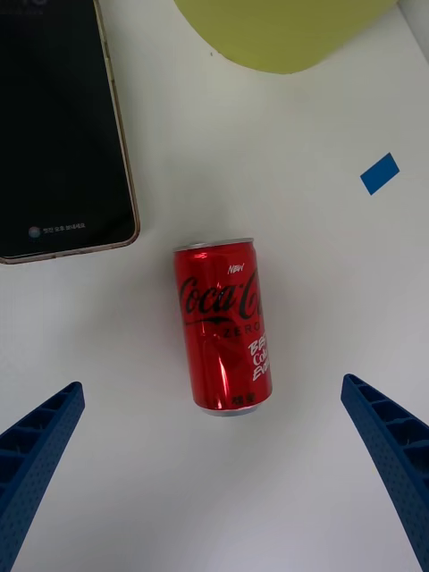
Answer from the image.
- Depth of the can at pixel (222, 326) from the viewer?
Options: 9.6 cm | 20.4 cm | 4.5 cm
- 20.4 cm
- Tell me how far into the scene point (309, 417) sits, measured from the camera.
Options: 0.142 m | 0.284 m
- 0.284 m
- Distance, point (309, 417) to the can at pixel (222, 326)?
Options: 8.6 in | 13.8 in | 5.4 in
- 5.4 in
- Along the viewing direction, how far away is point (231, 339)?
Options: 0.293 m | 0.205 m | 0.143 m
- 0.205 m
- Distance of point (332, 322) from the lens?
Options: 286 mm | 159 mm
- 286 mm
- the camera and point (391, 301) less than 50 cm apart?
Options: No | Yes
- Yes
